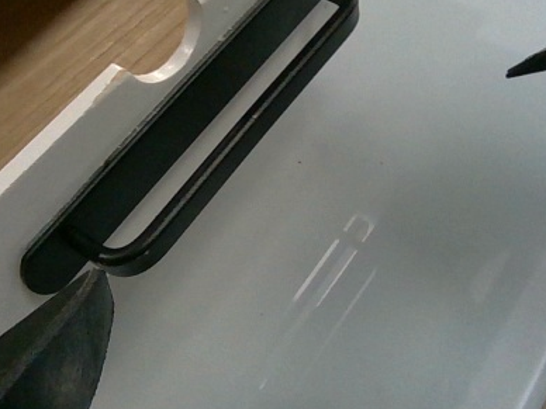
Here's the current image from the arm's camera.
Prompt: What depth does the camera see the spot at pixel column 0, row 249 at?
Response: about 19.7 centimeters

Prompt: Which is nearer in depth, the spot at pixel column 256, row 267 or the spot at pixel column 138, row 174?
Response: the spot at pixel column 138, row 174

Prompt: Which is closer to the camera if you compare the spot at pixel column 372, row 174 and the spot at pixel column 522, row 335?
Response: the spot at pixel column 522, row 335

Prompt: Tell me how far into the scene the spot at pixel column 429, row 47 sits, measured from the camera.
Response: about 45.1 centimeters

